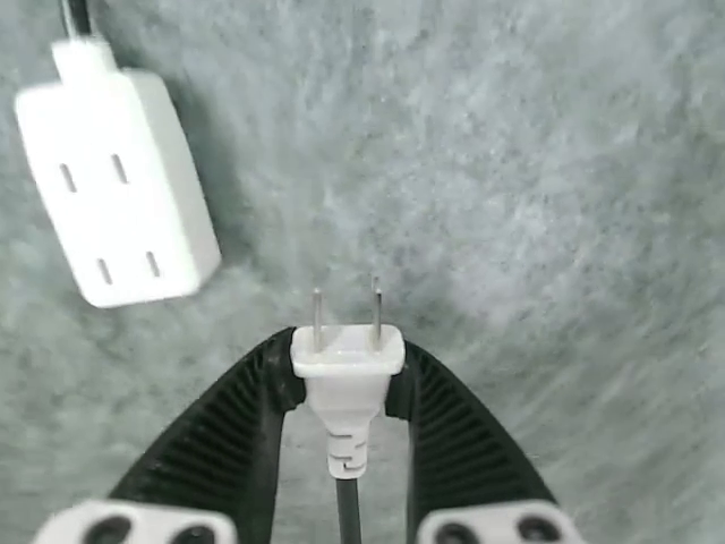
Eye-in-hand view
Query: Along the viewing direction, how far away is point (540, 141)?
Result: 0.130 m
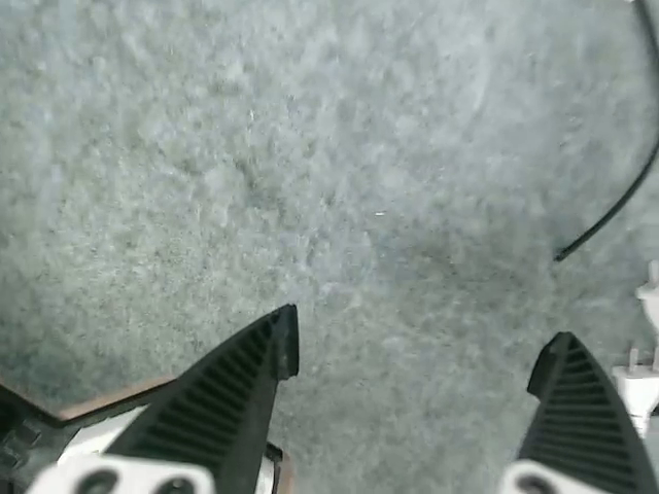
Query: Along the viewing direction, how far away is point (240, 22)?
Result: 0.194 m
